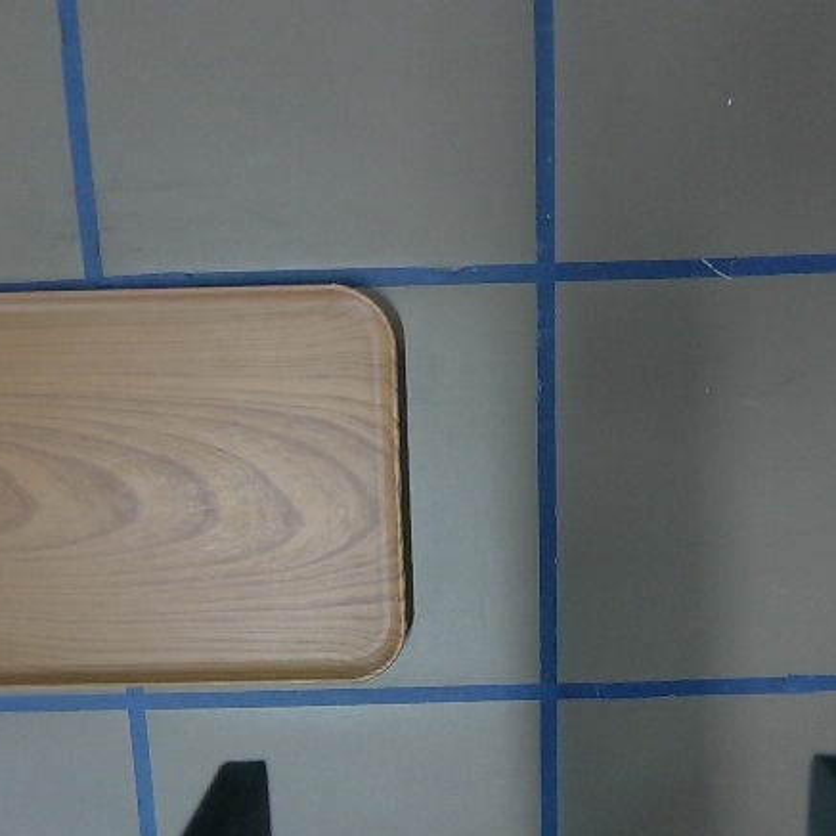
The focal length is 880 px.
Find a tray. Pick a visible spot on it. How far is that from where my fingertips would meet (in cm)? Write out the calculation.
Where the fingertips would meet: at (532, 779), depth ≈ 16.0 cm
Tray: at (111, 486), depth ≈ 49.6 cm
Forward = object depth - fingertip depth = 49.6 - 16.0 = 33.6 cm
Right of the fingertips ≈ -21.1 cm
Down from the fingertips ≈ -4.2 cm
Straight-line distance = √(forward² + right² + down²) = √(33.6² + (-21.1)² + (-4.2)²) = 39.9 cm
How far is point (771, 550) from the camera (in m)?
0.50
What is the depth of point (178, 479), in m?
0.49
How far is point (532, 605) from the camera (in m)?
0.51
